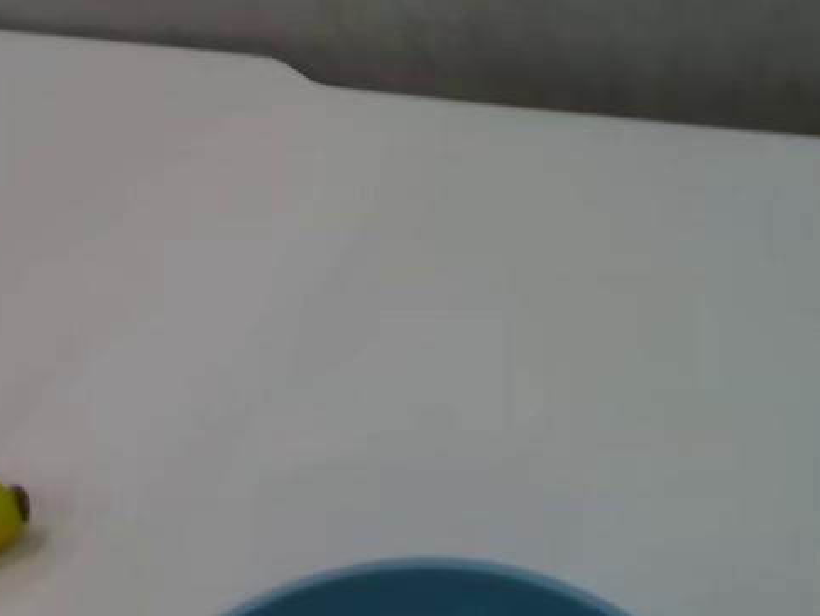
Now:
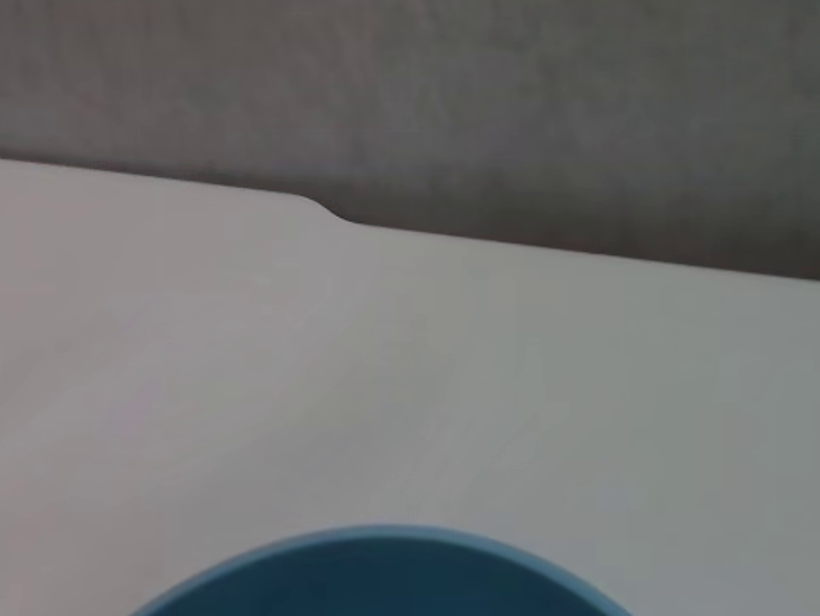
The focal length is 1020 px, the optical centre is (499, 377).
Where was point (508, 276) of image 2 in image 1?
[491, 138]
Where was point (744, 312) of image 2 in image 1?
[739, 170]
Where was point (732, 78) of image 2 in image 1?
out of view
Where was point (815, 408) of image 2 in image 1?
[812, 267]
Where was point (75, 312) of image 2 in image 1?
[38, 184]
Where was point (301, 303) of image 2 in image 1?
[275, 171]
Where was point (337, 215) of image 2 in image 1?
[308, 77]
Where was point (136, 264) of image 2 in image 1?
[99, 133]
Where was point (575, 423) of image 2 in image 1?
[564, 289]
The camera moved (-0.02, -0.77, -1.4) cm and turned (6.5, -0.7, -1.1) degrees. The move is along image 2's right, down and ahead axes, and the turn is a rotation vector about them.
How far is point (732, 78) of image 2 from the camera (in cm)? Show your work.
Match in image 1: out of view, so can't triangulate
Depth by eye ≈ 48.5 cm
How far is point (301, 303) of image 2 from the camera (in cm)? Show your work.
Match in image 1: (275, 171)
Lens distortion: small
With the camera's turn undone = (275, 171) rotated by (-6.5, 0.7, 1.1) degrees = (294, 286)
Disparity in y = 286 - 303 = -17 px
Pixels from centre = 286 - 377 = -91 px
Depth = (focal length · move down - pixels from centre · move ahead) / disparity = (1020 · (-0.77) - (-91) · (-1.4)) / (-17) = (-785.4 - 127.4) / (-17) = -912.8 / (-17) = 53.7 cm
